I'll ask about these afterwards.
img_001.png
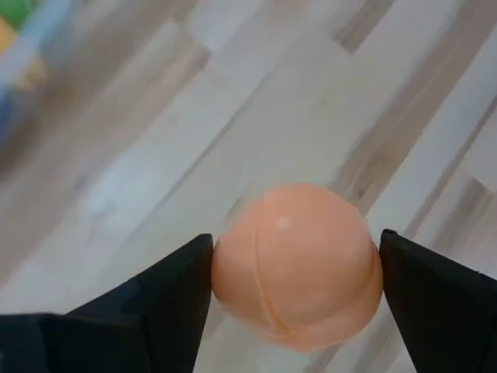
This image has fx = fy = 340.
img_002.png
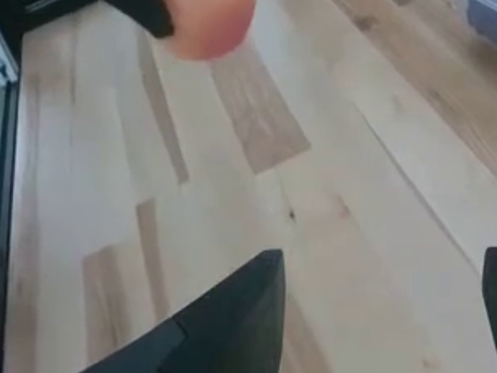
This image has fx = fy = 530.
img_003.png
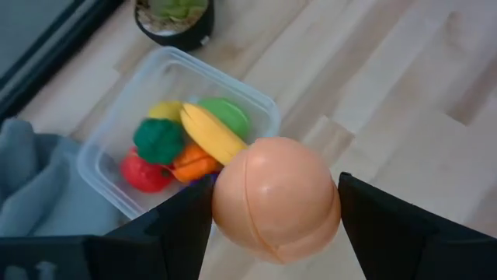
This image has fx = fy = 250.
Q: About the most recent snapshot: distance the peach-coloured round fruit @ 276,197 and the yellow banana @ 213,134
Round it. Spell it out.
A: seventeen centimetres
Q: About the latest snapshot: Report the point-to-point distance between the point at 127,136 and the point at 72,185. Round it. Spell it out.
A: eight centimetres
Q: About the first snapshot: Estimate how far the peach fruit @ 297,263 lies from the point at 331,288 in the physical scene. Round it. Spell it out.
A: one centimetre
